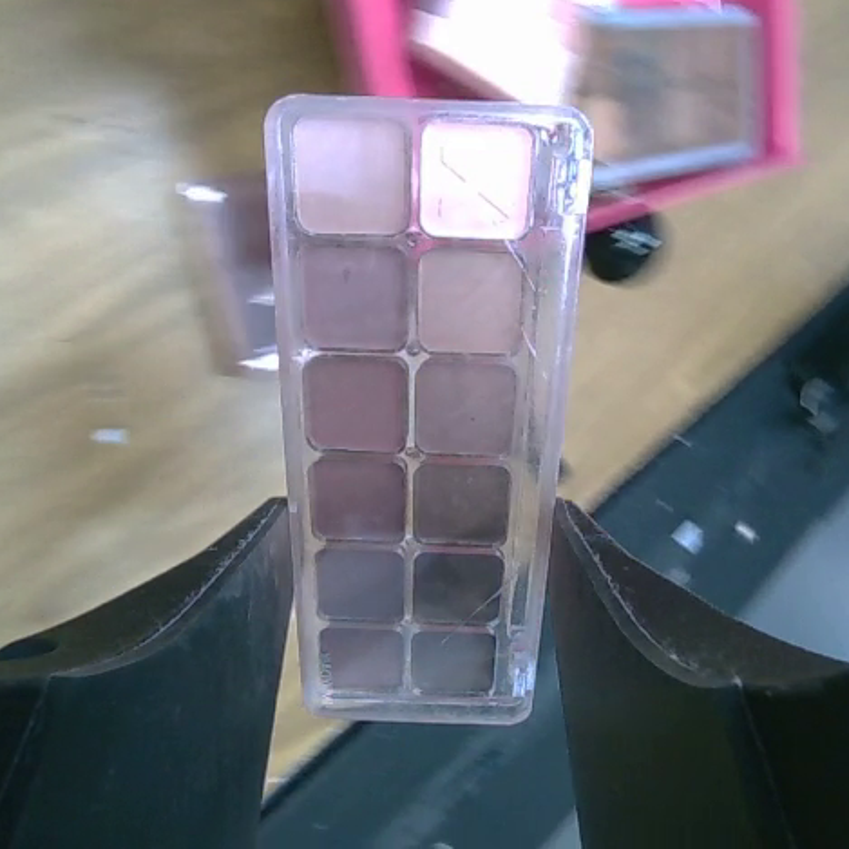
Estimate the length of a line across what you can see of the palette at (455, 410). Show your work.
Actual size ~ 5.1 cm
Edges: (283, 406), (562, 414)
Size in the image = sqrt((562 - 283)**2 + (414 - 406)**2) = 279 px
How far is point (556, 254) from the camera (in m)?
0.119
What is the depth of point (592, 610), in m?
0.096
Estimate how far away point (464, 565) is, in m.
0.141
